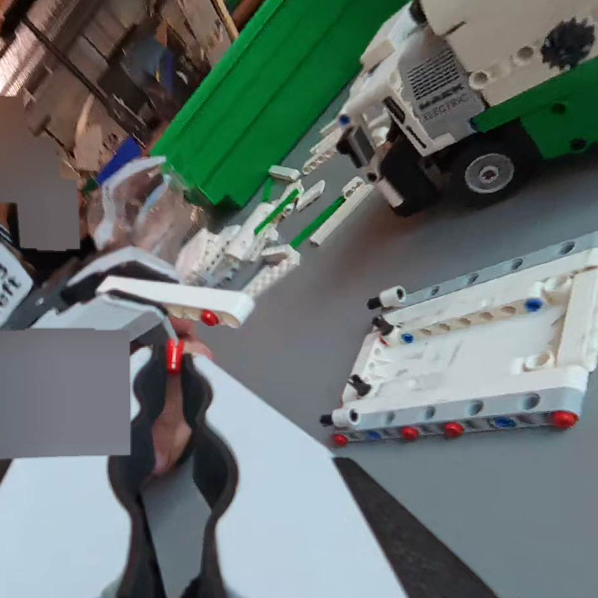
(1) How distant is pixel (457,288) from pixel (229,577) (m)?
Solution: About 0.183 m.
(2) Need depth of pixel (457,288) from the camera. In m, please.
Solution: About 0.231 m.
(3) Looking at this photo, what's the depth of pixel (302,564) (m)?
Solution: About 0.070 m.
(4) farther from camera: pixel (484,184) than pixel (390,499)? True or false?
Solution: True.
(5) Are the camera and pixel (229,577) separated by more than 0.03 m? True or false?
Solution: True.
(6) Who's farther from the camera here, pixel (317,302) or pixel (551,153)?
Solution: Pixel (317,302).
(7) Kindly provide the distance between pixel (551,153) and pixel (484,184). In m, please.
Solution: About 0.030 m.
